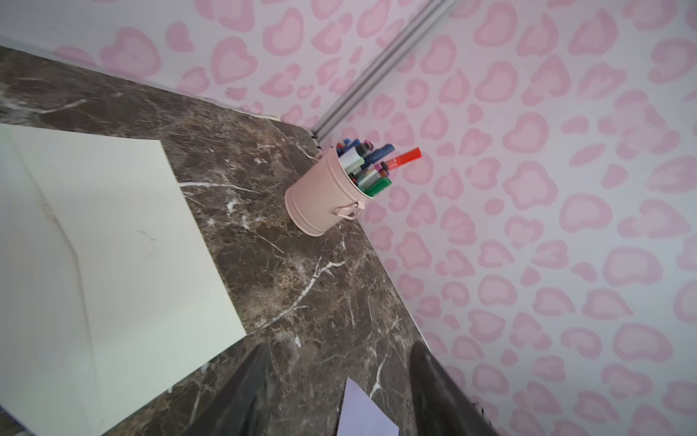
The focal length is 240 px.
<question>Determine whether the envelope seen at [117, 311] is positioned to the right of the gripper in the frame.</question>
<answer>No.</answer>
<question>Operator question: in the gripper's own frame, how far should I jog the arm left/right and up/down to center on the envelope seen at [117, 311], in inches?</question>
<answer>6.5 inches left, 2.0 inches down.</answer>
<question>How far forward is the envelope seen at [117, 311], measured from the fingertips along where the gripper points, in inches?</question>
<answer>2.7 inches.</answer>
